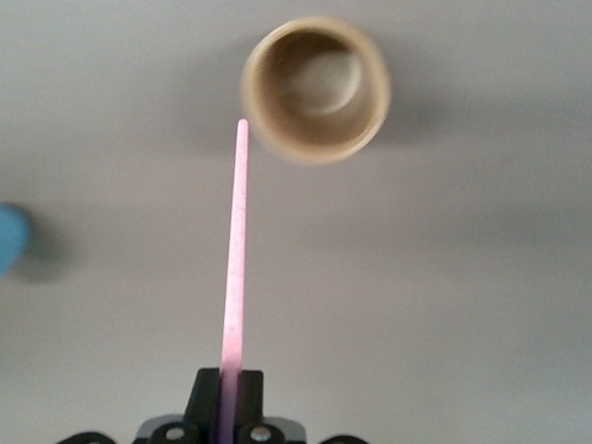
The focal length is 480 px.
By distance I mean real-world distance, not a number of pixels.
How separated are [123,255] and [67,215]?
0.066m

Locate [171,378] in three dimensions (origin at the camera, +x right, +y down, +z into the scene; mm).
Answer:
(-138, 173, 517)

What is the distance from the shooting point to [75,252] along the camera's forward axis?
0.461 metres

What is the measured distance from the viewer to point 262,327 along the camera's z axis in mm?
486

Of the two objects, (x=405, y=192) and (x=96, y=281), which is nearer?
(x=405, y=192)

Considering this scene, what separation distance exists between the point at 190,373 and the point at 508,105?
1.329 ft

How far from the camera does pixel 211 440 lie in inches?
5.02

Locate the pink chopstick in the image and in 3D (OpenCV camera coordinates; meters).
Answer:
(235, 261), at (-0.023, 0.015, 0.183)

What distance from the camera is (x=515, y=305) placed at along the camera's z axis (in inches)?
18.24

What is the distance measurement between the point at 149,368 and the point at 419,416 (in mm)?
299

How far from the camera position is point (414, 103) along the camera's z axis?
1.291ft

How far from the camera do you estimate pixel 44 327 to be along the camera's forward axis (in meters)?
0.498

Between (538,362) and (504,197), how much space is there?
185mm

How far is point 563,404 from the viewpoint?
507 millimetres

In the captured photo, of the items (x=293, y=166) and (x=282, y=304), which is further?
(x=282, y=304)

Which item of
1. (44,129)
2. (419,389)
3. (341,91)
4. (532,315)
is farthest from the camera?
(419,389)

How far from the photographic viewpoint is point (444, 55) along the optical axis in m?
0.378

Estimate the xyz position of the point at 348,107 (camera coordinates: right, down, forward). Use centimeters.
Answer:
(4.0, -8.8, 37.1)

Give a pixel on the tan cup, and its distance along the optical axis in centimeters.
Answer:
[316,89], 38.0 centimeters
